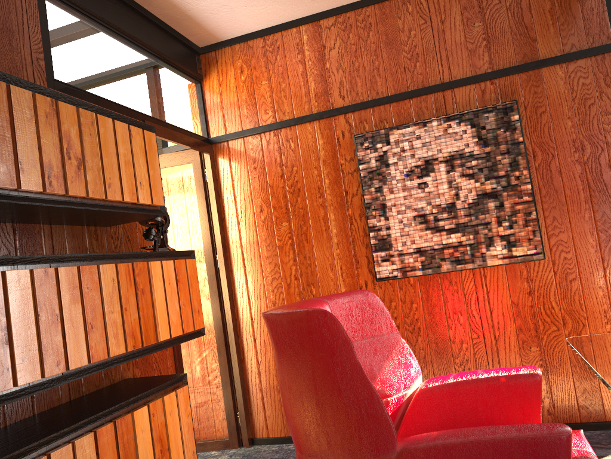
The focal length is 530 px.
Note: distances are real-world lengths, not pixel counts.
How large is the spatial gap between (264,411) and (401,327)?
1.02 metres

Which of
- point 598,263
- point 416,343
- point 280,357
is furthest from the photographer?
point 416,343

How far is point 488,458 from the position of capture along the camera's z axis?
1085mm

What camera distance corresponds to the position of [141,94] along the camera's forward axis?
9.22 feet

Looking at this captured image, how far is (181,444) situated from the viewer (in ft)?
6.75

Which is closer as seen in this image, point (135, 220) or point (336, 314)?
point (336, 314)

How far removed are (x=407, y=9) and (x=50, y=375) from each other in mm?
2676

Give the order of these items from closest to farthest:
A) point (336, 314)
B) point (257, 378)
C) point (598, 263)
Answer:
point (336, 314) → point (598, 263) → point (257, 378)

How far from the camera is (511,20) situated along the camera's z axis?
115 inches

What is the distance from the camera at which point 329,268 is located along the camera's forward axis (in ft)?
10.5

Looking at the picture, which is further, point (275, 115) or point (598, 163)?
point (275, 115)

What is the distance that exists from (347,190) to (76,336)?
1.91 metres

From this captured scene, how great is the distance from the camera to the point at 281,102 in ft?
10.9

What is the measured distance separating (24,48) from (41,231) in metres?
0.72

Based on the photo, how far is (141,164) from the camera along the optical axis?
2.11m

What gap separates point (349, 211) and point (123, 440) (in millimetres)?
1852

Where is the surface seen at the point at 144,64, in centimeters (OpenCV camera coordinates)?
(-88, -90, 289)

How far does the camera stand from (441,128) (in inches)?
116

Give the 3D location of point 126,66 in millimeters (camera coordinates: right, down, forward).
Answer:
(-920, -837, 2724)

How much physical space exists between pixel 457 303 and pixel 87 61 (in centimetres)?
227

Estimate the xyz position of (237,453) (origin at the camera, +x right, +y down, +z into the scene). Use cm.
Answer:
(-41, 135, 320)

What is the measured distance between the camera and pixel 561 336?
2.81m

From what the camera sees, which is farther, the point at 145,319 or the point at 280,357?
the point at 145,319
